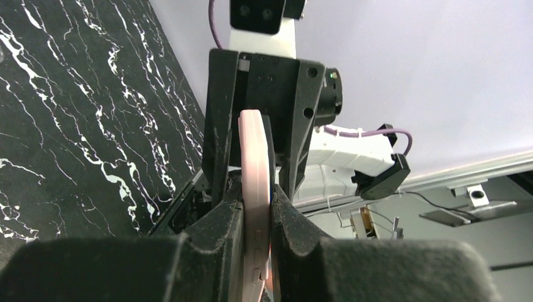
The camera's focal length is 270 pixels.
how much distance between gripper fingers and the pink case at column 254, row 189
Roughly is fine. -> 4 centimetres
